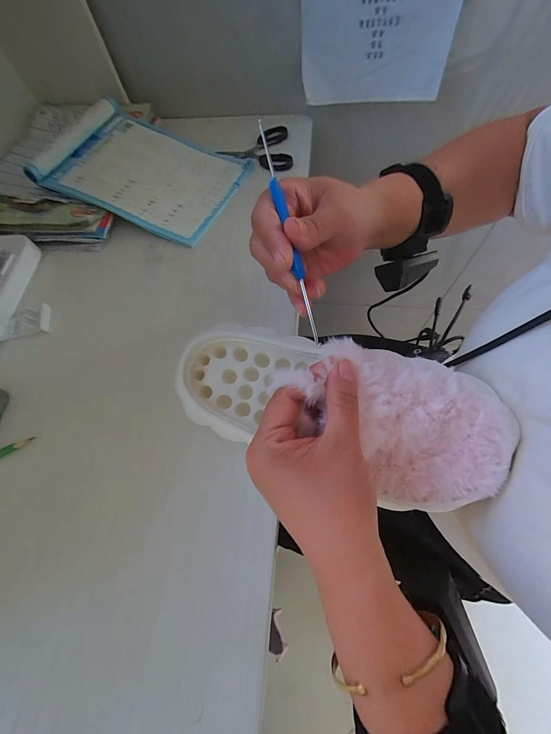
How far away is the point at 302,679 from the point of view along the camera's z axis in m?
0.955

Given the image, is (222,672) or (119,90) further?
(119,90)

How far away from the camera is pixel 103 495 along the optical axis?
28.0 centimetres

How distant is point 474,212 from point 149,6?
21.20 inches

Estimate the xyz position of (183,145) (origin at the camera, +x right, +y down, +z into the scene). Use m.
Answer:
(-0.146, -0.350, 0.464)

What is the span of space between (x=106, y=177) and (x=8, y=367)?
0.301m

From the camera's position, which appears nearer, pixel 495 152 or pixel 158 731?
pixel 158 731

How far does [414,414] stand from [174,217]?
0.401 metres

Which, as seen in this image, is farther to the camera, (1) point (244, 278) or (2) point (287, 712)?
(2) point (287, 712)

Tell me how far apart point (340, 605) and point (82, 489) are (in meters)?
0.257

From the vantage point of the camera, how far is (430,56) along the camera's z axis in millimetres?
411

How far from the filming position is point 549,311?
0.189m

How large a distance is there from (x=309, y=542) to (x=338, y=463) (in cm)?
4.4

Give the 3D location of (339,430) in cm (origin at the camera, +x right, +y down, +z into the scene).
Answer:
(3.7, 3.7, 16.8)

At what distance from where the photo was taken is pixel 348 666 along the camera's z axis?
0.142 meters

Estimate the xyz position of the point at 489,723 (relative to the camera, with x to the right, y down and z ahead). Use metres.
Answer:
(0.102, 0.170, 0.137)

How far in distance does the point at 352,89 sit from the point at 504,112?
250 millimetres

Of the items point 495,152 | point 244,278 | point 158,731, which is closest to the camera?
point 158,731

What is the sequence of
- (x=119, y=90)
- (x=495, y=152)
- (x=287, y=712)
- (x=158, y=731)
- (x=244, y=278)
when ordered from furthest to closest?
(x=287, y=712)
(x=119, y=90)
(x=244, y=278)
(x=495, y=152)
(x=158, y=731)

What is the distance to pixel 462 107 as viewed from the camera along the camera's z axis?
465 millimetres

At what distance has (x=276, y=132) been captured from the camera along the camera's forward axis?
1.578 ft

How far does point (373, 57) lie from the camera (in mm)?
431

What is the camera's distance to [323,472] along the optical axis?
0.159 meters
